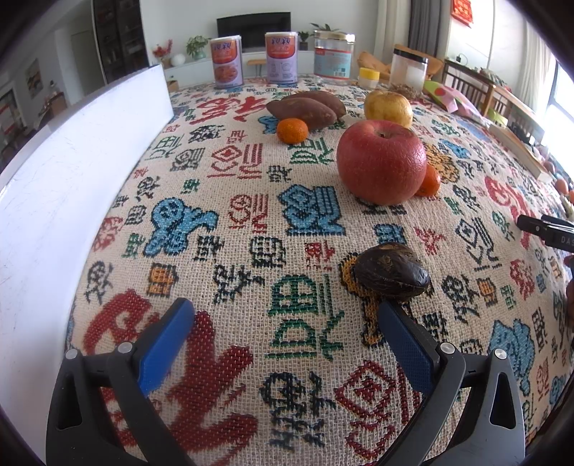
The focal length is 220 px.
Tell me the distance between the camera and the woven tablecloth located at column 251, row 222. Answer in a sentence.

From the viewpoint of this photo, the woven tablecloth located at column 251, row 222 is 14.9 centimeters away.

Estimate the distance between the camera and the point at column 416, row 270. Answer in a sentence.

From the viewpoint of this photo, the point at column 416, row 270 is 9.4 centimeters away.

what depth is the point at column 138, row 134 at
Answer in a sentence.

The distance from the camera to the point at column 138, row 134 is 20.1 centimeters.

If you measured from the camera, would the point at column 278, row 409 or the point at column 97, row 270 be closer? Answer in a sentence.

Depth-wise, of the point at column 278, row 409 and the point at column 97, row 270, the nearer is the point at column 278, row 409.

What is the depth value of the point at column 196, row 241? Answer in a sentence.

The point at column 196, row 241 lies at roughly 14.0 centimeters from the camera.

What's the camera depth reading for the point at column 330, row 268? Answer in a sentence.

The point at column 330, row 268 lies at roughly 12.7 centimeters from the camera.

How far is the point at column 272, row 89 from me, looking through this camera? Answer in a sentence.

The point at column 272, row 89 has a depth from the camera of 35.2 centimeters.

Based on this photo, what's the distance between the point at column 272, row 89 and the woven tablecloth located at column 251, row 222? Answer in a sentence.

The distance separating the point at column 272, row 89 and the woven tablecloth located at column 251, row 222 is roughly 33.9 centimeters.

